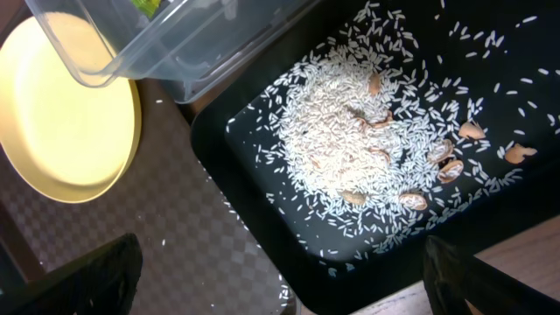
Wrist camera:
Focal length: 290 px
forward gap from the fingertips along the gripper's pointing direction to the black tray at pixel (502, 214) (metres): 0.08
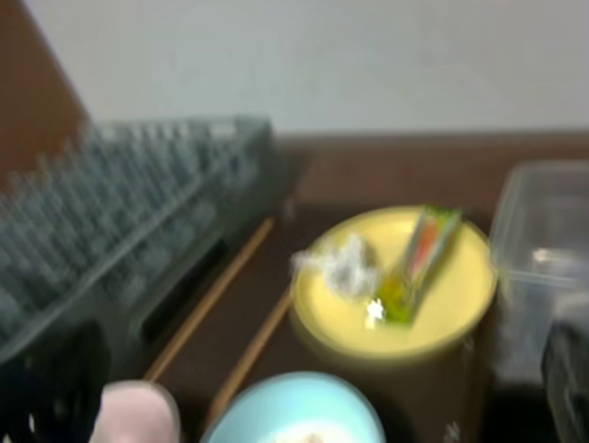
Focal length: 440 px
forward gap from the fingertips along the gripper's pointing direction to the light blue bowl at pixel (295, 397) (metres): 0.15
